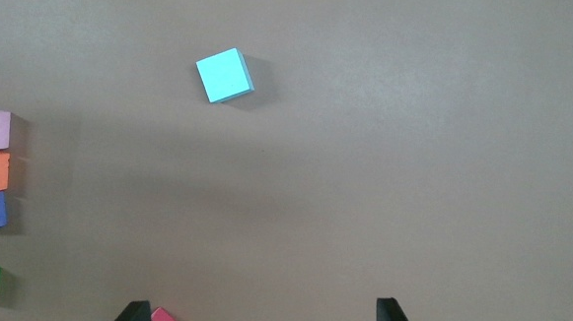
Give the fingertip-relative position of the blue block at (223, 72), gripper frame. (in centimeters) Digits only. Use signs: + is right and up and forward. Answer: -7.7, 14.4, 37.9
